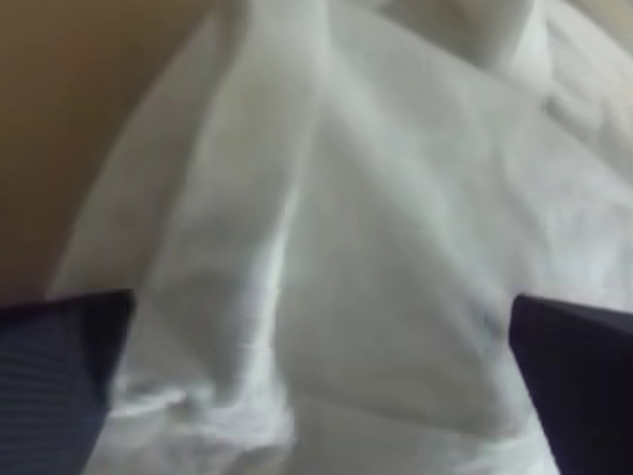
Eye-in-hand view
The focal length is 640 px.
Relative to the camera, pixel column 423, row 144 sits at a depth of 11 centimeters.
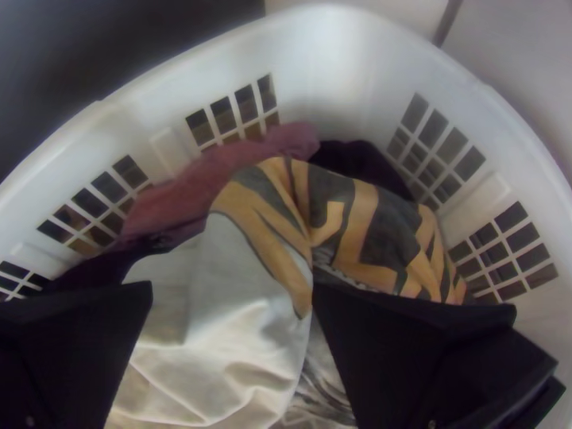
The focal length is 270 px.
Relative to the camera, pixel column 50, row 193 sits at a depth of 14 centimeters.
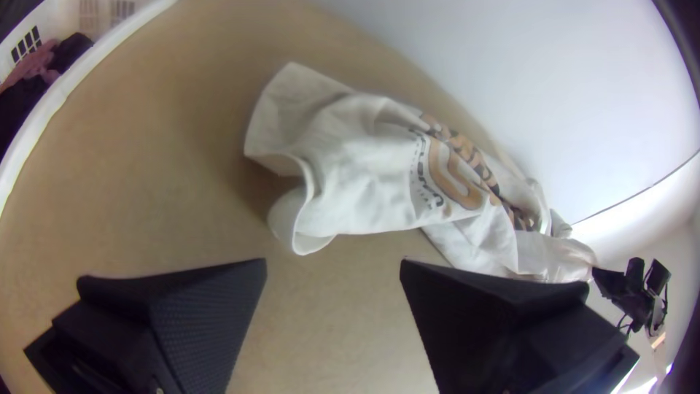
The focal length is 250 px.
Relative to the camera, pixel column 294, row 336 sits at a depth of 16 centimeters.
